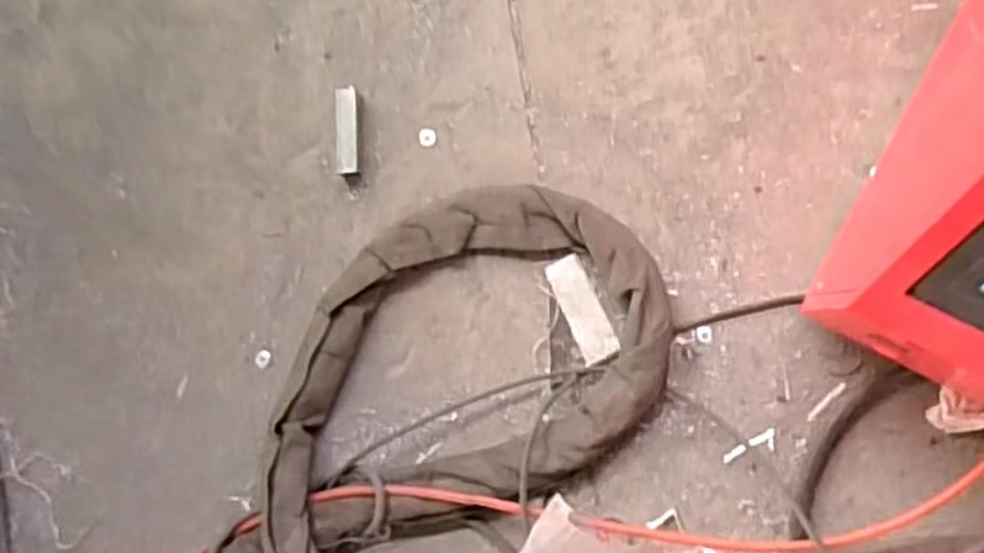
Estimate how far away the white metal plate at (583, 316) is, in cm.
80.2
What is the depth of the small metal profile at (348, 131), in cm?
84.2
